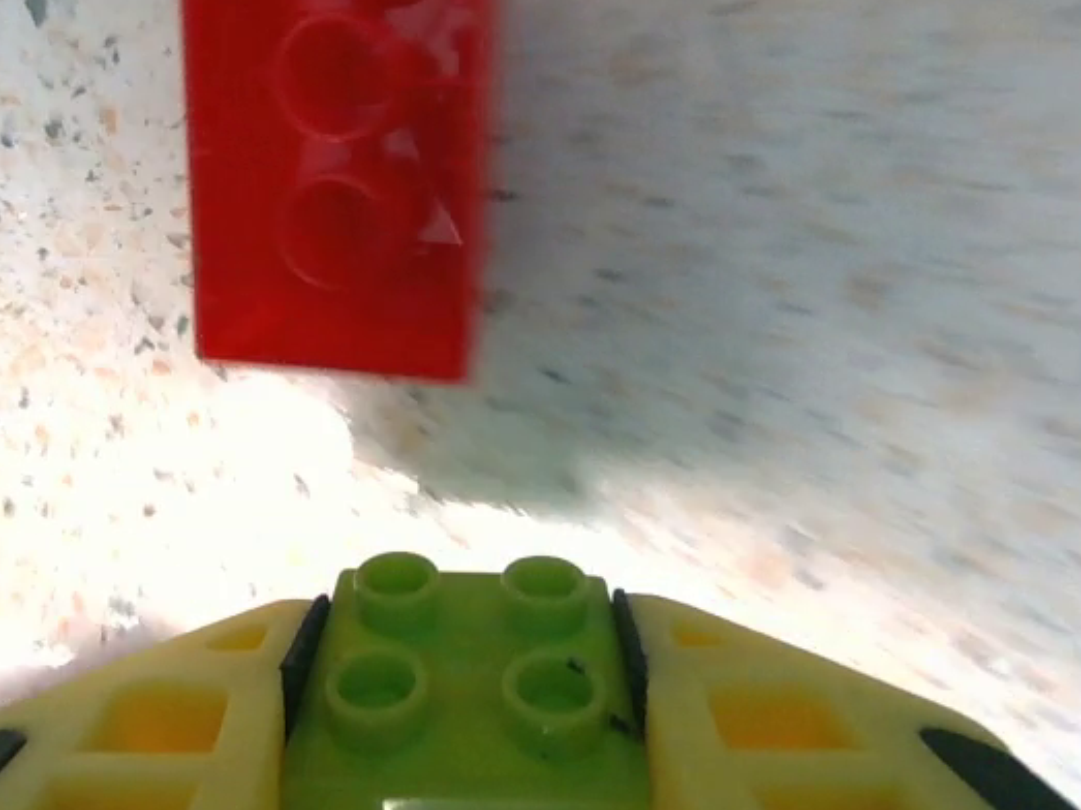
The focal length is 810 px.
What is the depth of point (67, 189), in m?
0.11
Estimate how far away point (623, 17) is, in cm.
9.7
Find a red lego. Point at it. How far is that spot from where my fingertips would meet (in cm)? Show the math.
Where the fingertips would meet: at (465, 643), depth: about 9.3 cm
Red lego: at (337, 108), depth: about 8.3 cm
Ahead = object depth - fingertip depth = 8.3 - 9.3 = -1.0 cm
Right of the fingertips: about -1.3 cm
Down from the fingertips: about -5.9 cm
Straight-line distance = sqrt(ahead^2 + right^2 + down^2) = sqrt((-1.0)^2 + (-1.3)^2 + (-5.9)^2) = 6.1 cm
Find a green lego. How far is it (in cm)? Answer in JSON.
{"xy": [461, 676], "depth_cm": 8.0}
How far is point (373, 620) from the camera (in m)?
0.09
